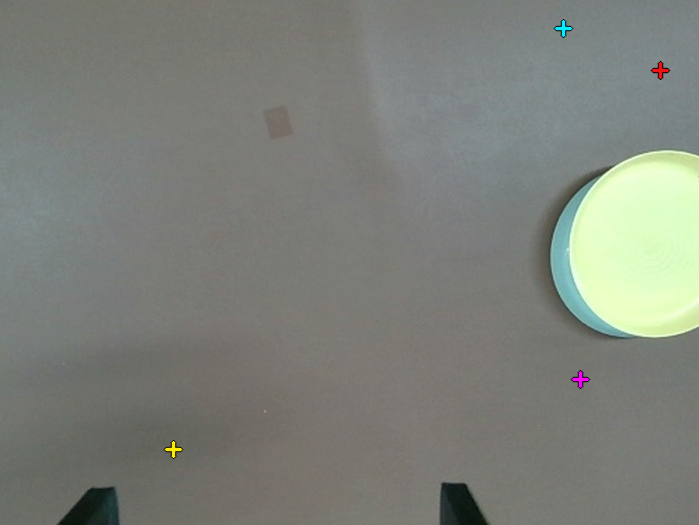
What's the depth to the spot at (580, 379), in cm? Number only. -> 59.8
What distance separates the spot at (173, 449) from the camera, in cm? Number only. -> 57.6
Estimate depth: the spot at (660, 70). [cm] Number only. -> 57.9
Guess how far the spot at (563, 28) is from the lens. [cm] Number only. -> 57.0
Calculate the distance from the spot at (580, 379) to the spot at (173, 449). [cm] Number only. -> 45.0
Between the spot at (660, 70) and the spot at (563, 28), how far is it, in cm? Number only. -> 10.9
